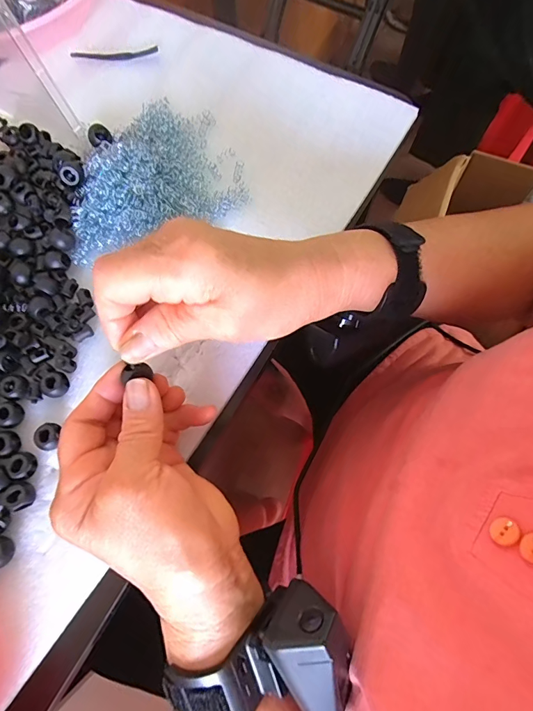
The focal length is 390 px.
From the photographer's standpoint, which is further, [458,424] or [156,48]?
[156,48]

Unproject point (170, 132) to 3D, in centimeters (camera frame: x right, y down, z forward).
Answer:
(-8.2, -19.1, 33.4)

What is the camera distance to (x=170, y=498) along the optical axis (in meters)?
0.19

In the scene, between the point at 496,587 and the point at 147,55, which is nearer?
the point at 496,587

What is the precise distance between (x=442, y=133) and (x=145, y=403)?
134.7 cm

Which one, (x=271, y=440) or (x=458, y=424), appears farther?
(x=271, y=440)

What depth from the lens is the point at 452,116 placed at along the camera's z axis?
3.601 ft

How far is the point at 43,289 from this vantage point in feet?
0.94

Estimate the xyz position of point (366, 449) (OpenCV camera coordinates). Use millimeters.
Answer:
(81, 76, 315)

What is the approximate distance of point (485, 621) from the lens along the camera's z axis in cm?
16.2

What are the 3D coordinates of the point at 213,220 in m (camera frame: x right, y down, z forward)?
(-0.042, -0.108, 0.310)

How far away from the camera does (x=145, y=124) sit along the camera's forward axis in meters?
0.33

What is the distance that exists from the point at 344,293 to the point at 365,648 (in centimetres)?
17.8

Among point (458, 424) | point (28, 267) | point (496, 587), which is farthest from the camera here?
point (28, 267)

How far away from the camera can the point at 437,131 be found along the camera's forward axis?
46.71 inches

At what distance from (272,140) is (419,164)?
939 millimetres

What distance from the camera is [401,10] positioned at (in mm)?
1335

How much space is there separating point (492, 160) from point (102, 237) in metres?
0.54

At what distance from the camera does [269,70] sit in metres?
0.35

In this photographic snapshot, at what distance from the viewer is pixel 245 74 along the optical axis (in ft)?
1.14

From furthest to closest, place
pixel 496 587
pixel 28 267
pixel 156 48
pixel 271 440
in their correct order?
pixel 271 440 > pixel 156 48 > pixel 28 267 > pixel 496 587

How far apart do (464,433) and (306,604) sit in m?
0.12

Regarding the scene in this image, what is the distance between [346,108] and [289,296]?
0.757 feet
